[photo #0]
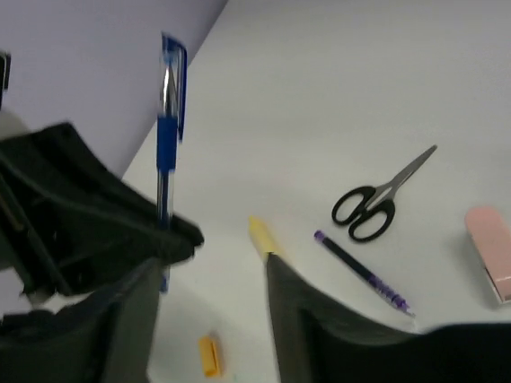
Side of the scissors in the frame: right.
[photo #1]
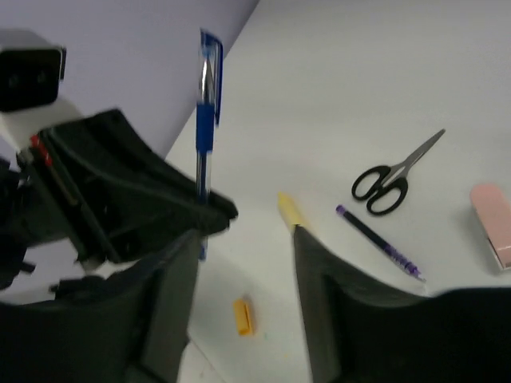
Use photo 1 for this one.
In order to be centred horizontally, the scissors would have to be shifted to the left.
